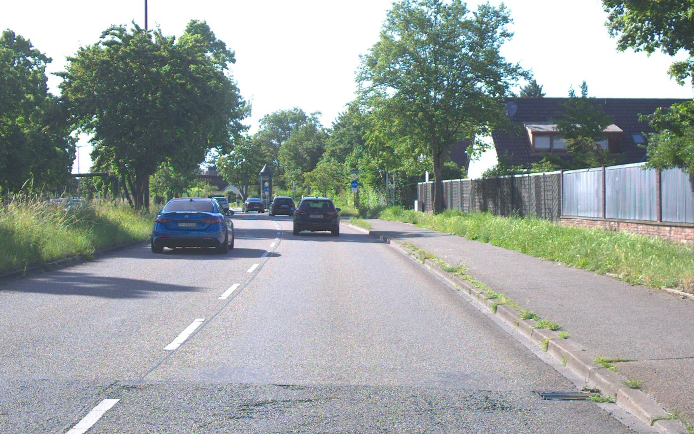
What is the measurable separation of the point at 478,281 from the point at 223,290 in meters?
4.45

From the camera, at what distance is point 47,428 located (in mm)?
8154

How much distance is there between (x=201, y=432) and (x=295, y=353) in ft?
13.7

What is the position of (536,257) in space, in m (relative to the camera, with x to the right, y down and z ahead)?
(4.34, 1.01, 28.10)

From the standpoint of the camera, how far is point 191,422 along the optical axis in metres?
8.47

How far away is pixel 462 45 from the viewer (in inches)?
2266

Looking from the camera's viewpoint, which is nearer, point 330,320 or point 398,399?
point 398,399

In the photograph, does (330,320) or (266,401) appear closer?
(266,401)

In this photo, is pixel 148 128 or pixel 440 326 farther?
pixel 148 128

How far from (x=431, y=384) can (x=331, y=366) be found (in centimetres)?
129

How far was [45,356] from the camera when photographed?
11949 millimetres

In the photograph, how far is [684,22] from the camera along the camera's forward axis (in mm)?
15968

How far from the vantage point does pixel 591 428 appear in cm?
866

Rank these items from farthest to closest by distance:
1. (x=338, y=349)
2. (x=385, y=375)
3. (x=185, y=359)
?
(x=338, y=349)
(x=185, y=359)
(x=385, y=375)

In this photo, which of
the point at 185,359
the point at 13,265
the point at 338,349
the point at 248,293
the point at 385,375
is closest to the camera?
the point at 385,375

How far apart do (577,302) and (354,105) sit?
44.5 meters

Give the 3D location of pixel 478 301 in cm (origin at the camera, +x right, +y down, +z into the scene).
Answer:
(207, 137, 1915)

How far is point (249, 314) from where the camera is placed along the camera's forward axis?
16.0m

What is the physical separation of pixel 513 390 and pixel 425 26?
48.2 meters

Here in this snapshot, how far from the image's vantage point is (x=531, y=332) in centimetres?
1410

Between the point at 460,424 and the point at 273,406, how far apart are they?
143cm

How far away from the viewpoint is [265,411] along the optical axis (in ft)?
29.3

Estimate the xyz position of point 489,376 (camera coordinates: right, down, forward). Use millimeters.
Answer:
(1273, 1432, 10884)
